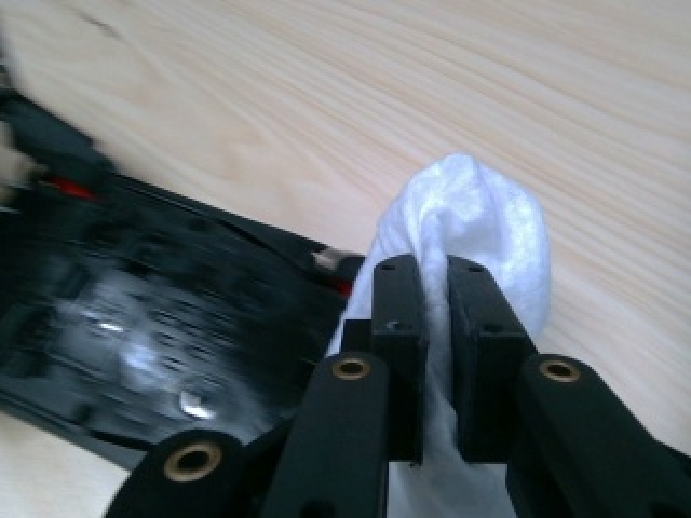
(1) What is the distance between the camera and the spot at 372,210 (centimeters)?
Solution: 17.6 cm.
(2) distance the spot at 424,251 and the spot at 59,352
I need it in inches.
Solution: 3.6 in.
